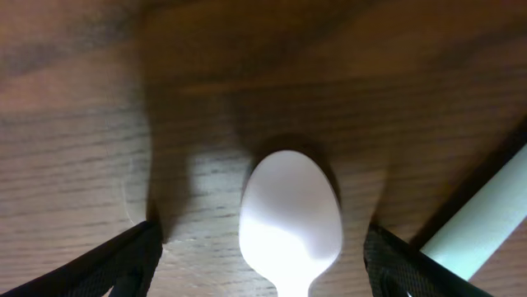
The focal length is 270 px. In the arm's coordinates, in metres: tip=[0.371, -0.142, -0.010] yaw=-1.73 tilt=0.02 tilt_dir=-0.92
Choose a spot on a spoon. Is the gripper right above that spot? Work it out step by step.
Spoon: pixel (290, 214)
Where the gripper would land: (260, 245)
Gap right in the picture ~ 0.009 m
Gap up in the picture ~ 0.017 m
Picture right, in the arm's axes = (cos(yaw), sin(yaw)) = (cos(-1.73), sin(-1.73)) = (-0.159, -0.987)
Picture up, in the arm's axes = (-sin(yaw), cos(yaw)) = (0.987, -0.159)
Move = gap right * picture right + gap up * picture up = 0.009 * (-0.159, -0.987) + 0.017 * (0.987, -0.159) = (0.015, -0.012) m
Target = tip + move = (0.371, -0.142) + (0.015, -0.012) = (0.386, -0.154) m
Length of the move = sqrt(0.015**2 + (-0.012)**2) = 0.019 m
Lined up (within 0.02 m)? 0.019 < 0.02, so yes
